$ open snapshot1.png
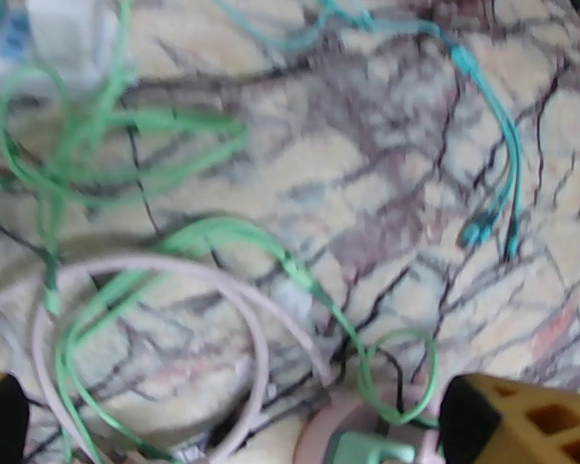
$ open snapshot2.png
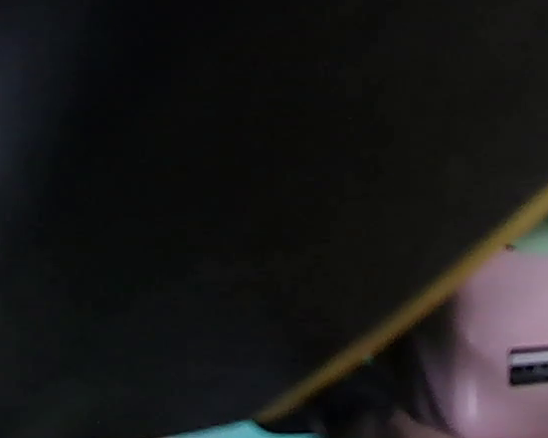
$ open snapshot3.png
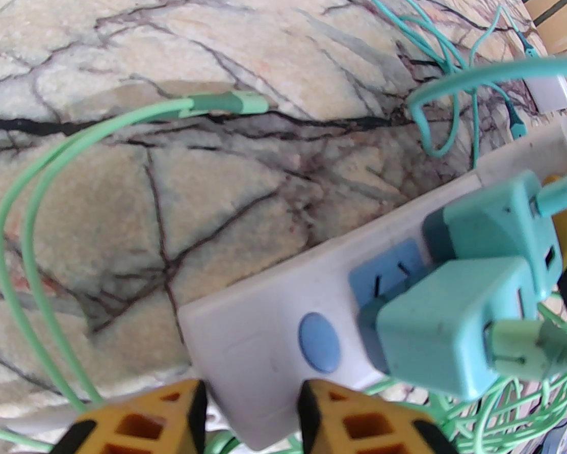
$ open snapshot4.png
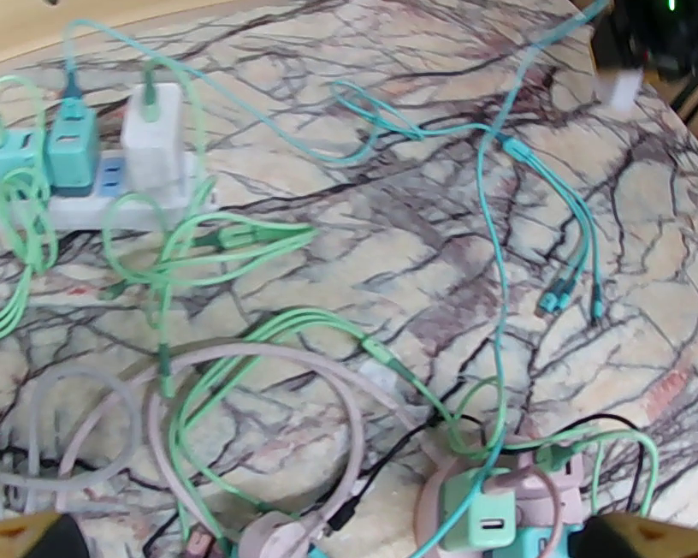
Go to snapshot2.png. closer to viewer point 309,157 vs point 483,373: point 309,157
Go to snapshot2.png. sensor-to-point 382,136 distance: 1.2 in
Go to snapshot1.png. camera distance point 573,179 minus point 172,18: 4.8 in
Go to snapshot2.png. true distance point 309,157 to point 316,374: 1.0 in
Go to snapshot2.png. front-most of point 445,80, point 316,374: point 445,80
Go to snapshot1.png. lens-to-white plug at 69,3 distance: 6.9 in
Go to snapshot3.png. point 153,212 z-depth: 4.4 in
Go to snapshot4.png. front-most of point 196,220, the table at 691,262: point 196,220
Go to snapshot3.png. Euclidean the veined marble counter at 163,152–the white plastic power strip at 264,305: 2.5 in
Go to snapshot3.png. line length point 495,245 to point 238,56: 4.7 in
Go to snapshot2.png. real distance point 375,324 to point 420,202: 0.6 in
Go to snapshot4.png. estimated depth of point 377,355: 14.3 in
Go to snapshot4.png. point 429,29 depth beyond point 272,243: 6.5 in
